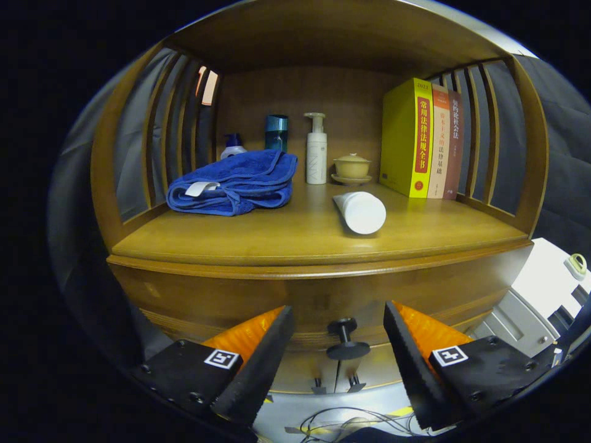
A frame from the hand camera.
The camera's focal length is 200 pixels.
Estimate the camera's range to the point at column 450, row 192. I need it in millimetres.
370 millimetres

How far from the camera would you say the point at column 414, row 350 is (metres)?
0.066 metres

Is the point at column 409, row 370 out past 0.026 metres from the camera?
yep

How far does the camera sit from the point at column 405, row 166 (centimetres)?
38.8 centimetres

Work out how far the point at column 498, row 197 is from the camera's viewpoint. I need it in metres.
0.735 metres

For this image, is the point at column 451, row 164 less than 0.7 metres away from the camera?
yep

